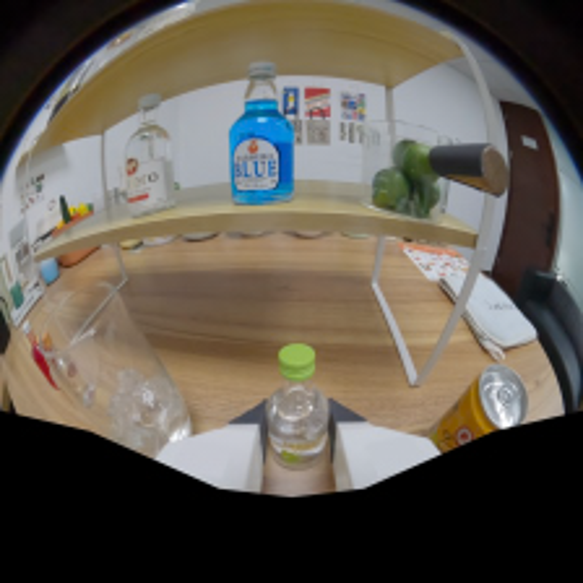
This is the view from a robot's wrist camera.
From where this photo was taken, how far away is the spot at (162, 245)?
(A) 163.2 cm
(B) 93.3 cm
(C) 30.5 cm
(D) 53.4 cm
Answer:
(D)
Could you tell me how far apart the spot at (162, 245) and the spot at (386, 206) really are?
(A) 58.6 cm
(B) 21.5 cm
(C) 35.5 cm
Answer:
(A)
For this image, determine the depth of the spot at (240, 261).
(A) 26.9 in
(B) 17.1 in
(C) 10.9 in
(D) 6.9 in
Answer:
(B)
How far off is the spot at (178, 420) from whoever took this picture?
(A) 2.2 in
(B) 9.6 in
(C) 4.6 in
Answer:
(C)
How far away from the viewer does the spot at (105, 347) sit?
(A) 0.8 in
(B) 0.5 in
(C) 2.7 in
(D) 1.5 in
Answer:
(C)
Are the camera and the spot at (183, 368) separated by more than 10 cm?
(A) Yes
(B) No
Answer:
(A)
